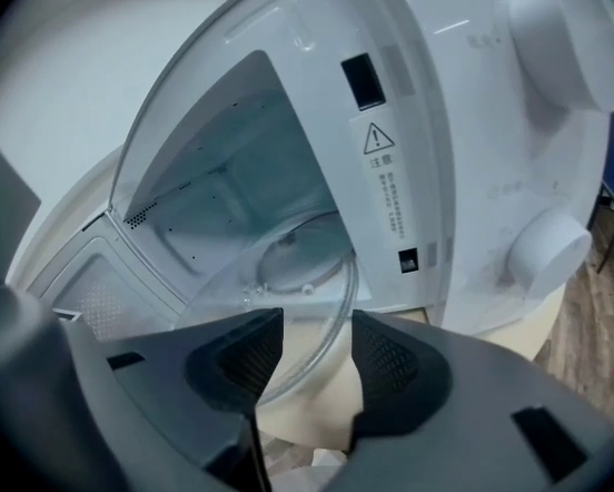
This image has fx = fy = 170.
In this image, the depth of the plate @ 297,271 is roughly 0.212 m.
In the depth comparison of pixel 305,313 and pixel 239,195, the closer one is pixel 305,313.
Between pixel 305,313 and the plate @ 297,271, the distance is 0.054 m.
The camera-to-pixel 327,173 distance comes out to 0.076 m.
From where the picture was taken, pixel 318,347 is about 0.166 m away.
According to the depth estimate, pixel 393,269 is 0.107 m from the camera.
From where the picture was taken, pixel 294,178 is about 0.356 m away.
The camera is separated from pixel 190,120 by 0.081 m.
